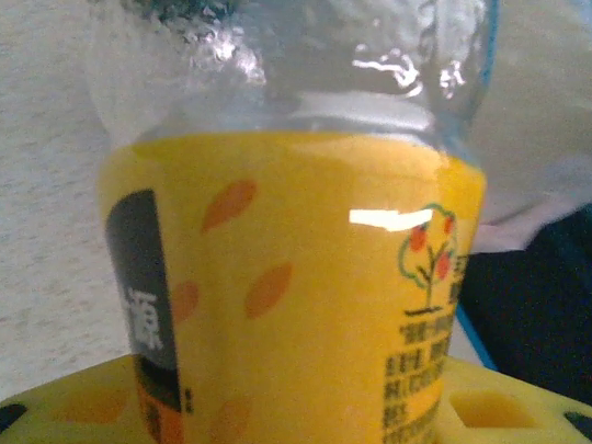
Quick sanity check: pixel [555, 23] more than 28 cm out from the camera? no
